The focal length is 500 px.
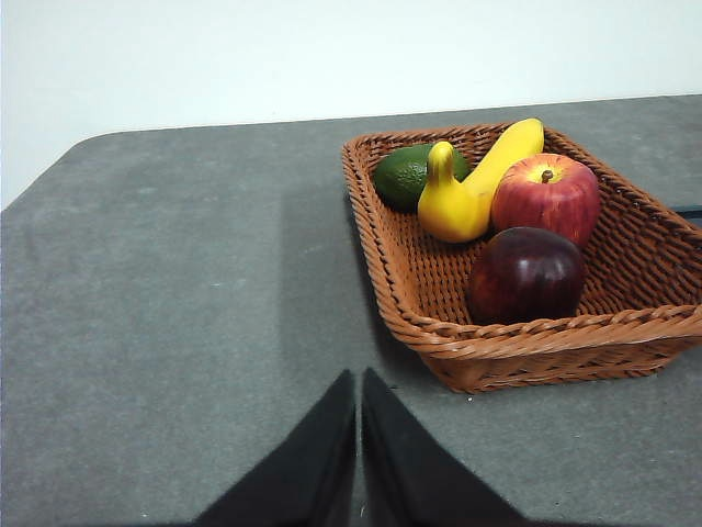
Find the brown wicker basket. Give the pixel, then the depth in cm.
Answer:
[439,331], 22.4 cm

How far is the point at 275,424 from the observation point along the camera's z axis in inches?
10.34

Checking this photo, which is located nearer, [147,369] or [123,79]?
[147,369]

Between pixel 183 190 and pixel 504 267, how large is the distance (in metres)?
0.367

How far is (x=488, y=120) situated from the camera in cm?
68.5

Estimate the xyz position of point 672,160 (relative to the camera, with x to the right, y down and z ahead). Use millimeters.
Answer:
(341, -113, 544)

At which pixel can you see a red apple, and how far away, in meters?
[547,197], 0.320 meters

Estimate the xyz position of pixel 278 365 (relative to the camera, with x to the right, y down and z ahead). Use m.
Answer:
(-0.049, 0.060, 0.299)

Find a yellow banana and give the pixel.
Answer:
[477,181]

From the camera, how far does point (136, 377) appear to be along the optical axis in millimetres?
295

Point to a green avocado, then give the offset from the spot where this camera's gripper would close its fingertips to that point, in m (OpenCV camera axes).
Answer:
(406, 177), offset (0.038, -0.102, 0.290)

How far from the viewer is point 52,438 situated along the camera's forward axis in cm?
26.0

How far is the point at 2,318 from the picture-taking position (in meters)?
0.346

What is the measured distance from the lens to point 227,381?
0.949 ft

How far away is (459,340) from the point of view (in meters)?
0.221

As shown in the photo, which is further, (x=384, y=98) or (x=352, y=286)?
(x=384, y=98)

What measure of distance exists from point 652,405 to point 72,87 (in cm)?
71.2

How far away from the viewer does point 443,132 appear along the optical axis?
1.502ft

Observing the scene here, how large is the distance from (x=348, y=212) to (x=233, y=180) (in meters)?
0.151

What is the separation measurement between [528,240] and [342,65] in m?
0.487

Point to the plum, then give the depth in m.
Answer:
[527, 276], 0.265 m
